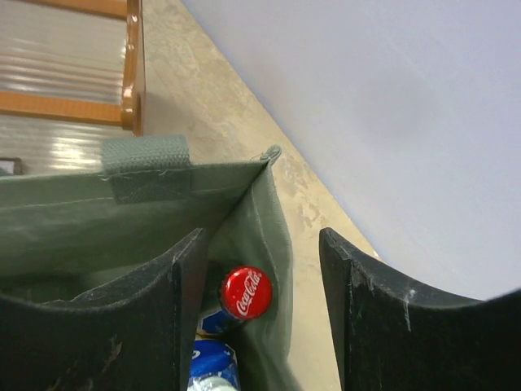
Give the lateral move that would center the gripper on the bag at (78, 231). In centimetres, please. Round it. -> 12cm left
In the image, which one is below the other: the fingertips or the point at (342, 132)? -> the fingertips
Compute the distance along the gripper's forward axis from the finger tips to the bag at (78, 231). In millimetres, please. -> approx. 27mm
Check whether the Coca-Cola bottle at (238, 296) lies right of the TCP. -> nope
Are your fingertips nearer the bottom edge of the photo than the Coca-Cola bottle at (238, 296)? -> nope
